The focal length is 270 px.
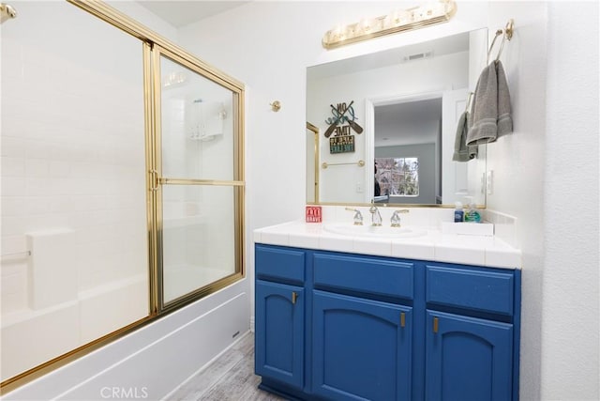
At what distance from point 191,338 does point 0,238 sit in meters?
1.24

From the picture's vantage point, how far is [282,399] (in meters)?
1.48

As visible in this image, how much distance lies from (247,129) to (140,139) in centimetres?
90

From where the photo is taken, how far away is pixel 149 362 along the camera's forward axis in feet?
4.59

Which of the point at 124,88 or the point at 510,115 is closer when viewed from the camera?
the point at 510,115

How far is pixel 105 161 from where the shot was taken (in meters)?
2.09

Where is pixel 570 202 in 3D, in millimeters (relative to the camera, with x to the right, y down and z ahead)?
(765, 5, 774)

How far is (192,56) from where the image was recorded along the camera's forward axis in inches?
68.7

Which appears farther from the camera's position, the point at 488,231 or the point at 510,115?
the point at 488,231

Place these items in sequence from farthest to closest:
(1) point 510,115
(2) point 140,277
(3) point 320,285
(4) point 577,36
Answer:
(2) point 140,277, (3) point 320,285, (1) point 510,115, (4) point 577,36

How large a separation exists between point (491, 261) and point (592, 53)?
0.68 m

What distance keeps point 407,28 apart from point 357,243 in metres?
1.38

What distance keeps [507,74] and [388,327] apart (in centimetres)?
118

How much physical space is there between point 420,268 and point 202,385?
54.9 inches

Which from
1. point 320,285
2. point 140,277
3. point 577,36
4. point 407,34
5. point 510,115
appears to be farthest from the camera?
point 140,277

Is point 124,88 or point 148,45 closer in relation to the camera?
point 148,45

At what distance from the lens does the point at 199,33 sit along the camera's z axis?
2428 millimetres

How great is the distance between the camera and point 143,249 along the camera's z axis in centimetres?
225

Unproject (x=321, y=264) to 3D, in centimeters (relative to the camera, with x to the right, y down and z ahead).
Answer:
(10, 31, 132)

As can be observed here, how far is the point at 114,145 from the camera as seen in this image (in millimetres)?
2143

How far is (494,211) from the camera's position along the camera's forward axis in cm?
135

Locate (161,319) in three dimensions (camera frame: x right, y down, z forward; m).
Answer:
(-0.75, 0.65, 1.49)

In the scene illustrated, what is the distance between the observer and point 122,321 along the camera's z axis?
1900 mm
